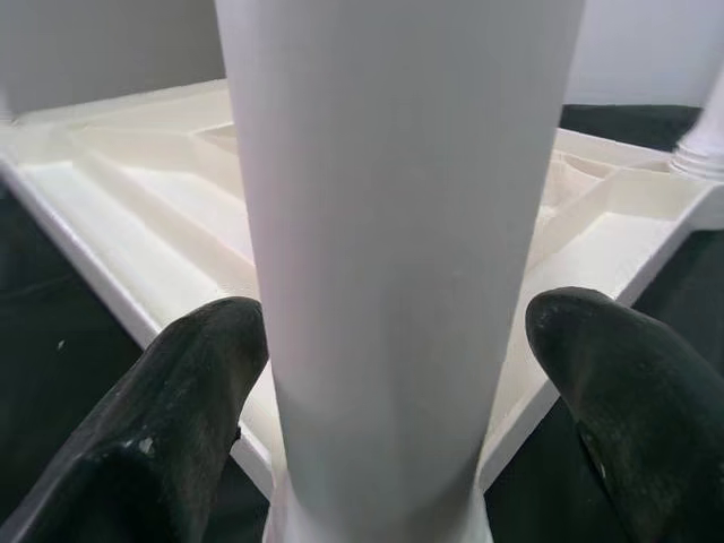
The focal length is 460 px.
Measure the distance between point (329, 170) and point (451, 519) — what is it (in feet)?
0.210

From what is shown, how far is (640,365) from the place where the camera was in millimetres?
68

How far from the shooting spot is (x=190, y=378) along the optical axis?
65mm

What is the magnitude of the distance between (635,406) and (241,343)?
2.42 inches

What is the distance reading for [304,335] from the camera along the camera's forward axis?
6.3 centimetres

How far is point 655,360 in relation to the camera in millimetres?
67

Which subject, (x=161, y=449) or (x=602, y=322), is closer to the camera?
(x=161, y=449)

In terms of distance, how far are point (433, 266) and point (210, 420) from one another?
3.9 cm

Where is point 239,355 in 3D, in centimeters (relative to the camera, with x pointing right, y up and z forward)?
(-2.0, -1.5, 7.6)

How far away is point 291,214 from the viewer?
2.21 inches

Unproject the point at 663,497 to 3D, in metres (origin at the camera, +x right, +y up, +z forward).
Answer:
(0.040, -0.031, 0.060)

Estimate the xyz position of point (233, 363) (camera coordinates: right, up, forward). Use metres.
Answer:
(-0.021, -0.016, 0.074)

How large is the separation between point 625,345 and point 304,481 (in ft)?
0.189

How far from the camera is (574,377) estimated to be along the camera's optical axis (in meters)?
0.079

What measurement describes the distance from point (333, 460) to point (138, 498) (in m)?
0.028

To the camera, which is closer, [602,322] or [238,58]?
[238,58]

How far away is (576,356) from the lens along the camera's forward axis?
0.263 ft

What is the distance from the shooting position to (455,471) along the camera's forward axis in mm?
72

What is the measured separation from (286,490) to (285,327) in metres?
0.057

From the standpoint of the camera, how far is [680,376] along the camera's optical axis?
6.3 centimetres
